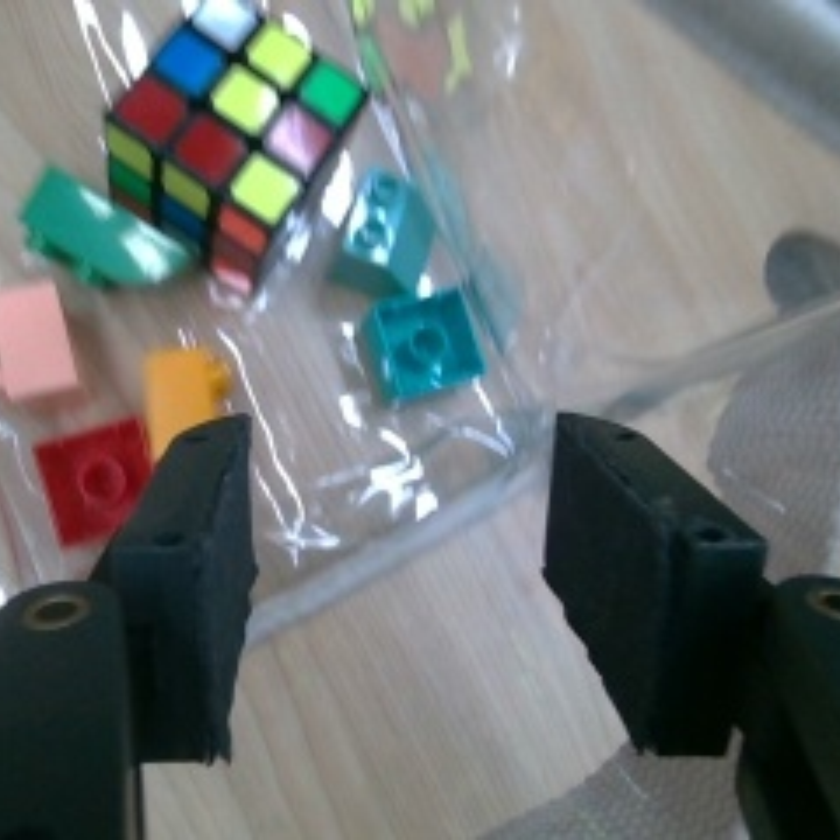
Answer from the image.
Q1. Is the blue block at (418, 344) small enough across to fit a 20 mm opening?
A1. No.

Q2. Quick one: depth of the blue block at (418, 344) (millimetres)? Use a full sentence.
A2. Looking through the camera, the blue block at (418, 344) is about 255 mm away.

